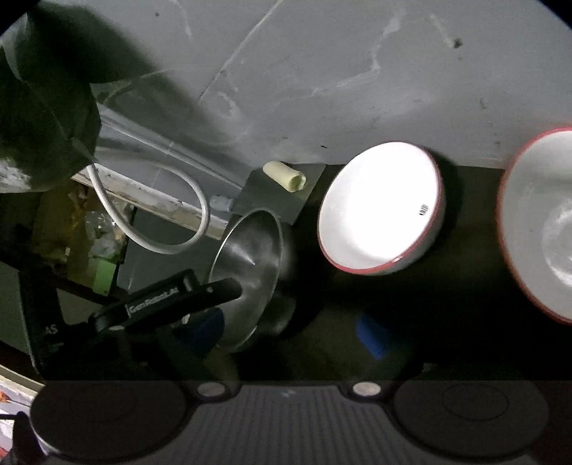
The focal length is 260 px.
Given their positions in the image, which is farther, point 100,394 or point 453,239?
point 453,239

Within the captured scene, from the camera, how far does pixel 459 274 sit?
10.6 centimetres

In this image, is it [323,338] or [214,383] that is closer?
[214,383]

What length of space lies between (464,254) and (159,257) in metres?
1.072

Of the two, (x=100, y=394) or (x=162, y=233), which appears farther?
(x=162, y=233)

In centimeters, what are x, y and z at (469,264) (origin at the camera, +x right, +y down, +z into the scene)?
(8.4, 0.8, 10.3)

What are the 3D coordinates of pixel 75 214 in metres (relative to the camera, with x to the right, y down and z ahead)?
(-1.553, -0.246, 1.417)

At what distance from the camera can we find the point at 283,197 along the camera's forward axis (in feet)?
0.875

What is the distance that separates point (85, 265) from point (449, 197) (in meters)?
2.147

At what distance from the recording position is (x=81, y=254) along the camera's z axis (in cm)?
149.5

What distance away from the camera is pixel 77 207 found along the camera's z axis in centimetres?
141.4

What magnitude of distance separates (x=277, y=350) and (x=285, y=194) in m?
0.153

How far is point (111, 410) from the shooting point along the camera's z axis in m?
0.039

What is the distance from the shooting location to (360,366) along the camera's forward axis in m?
0.133

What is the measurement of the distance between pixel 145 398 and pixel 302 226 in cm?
19.2

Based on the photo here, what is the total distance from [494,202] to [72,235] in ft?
7.082

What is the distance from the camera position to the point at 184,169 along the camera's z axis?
1.769ft

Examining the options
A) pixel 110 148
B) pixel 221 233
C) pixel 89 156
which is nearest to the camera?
pixel 89 156

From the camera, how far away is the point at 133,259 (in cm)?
92.7

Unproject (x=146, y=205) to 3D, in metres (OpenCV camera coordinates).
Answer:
(-0.370, -0.111, 0.594)

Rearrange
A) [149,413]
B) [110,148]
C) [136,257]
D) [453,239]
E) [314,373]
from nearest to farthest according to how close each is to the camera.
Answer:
[149,413]
[453,239]
[314,373]
[110,148]
[136,257]

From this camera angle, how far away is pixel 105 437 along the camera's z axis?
0.100 feet

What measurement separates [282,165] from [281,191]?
3.0 cm
